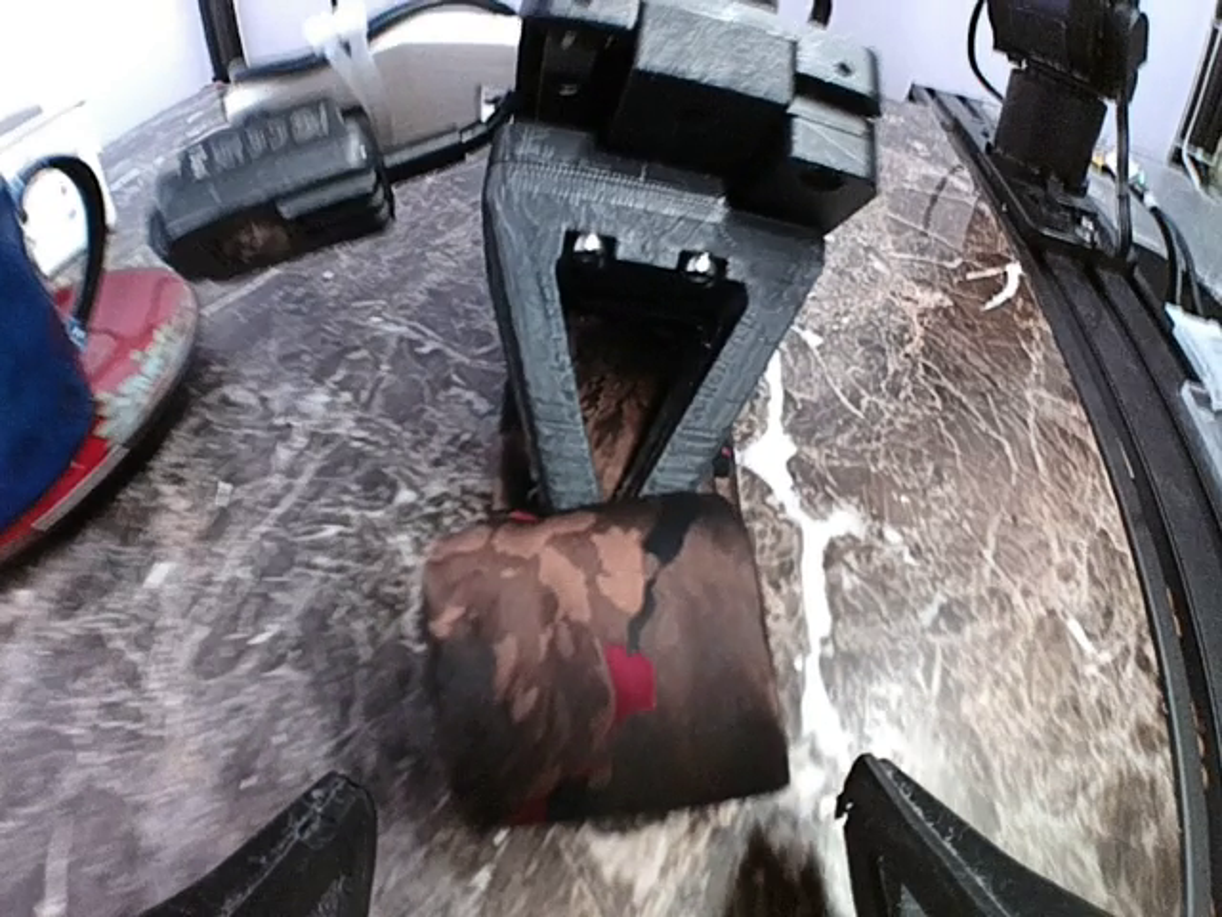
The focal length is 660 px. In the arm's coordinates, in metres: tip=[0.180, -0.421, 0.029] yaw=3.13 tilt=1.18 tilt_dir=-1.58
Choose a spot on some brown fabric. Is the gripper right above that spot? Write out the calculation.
Brown fabric: at (604, 686)
Going straight down, the gripper lands at: (610, 808)
Gap right in the image: about -0.001 m
Gap up in the image: about 0.008 m
Image right, in the arm's axes = (cos(yaw), sin(yaw)) = (cos(3.13), sin(3.13)) = (-1.000, 0.012)
Image up, in the arm's axes = (-sin(yaw), cos(yaw)) = (-0.012, -1.000)
Move = gap right * image right + gap up * image up = -0.001 * (-1.000, 0.012) + 0.008 * (-0.012, -1.000) = (0.001, -0.008) m
Goal = tip + move = (0.180, -0.421) + (0.001, -0.008) = (0.181, -0.429) m
Distance to move = sqrt(0.001^2 + (-0.008)^2) = 0.008 m
Lined up (within 0.02 m)? 0.008 < 0.02, so yes
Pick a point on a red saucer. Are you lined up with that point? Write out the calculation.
Red saucer: at (146, 314)
Going straight down, the gripper lands at: (610, 808)
Gap right in the image: about -0.173 m
Gap up in the image: about 0.157 m
Image right, in the arm's axes = (cos(yaw), sin(yaw)) = (cos(3.13), sin(3.13)) = (-1.000, 0.012)
Image up, in the arm's axes = (-sin(yaw), cos(yaw)) = (-0.012, -1.000)
Move = gap right * image right + gap up * image up = -0.173 * (-1.000, 0.012) + 0.157 * (-0.012, -1.000) = (0.171, -0.159) m
Goal = tip + move = (0.180, -0.421) + (0.171, -0.159) = (0.351, -0.580) m
Distance to move = sqrt(0.171^2 + (-0.159)^2) = 0.233 m
Lined up (within 0.02 m)? 0.233 >= 0.02, so no
